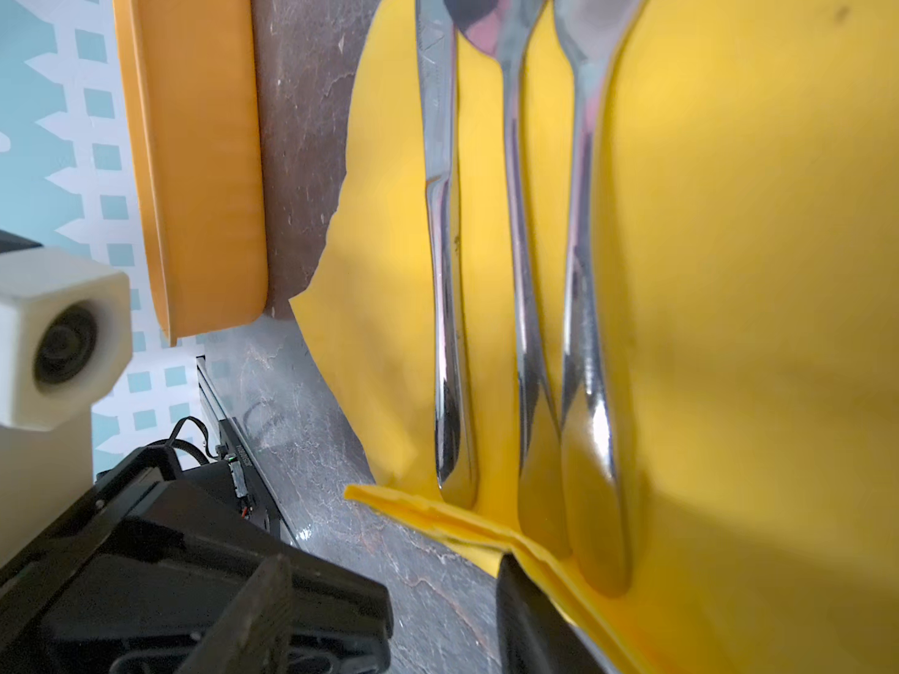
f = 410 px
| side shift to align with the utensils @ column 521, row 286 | 3 cm to the right |
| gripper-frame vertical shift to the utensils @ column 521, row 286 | 5 cm up |
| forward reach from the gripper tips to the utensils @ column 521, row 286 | 4 cm |
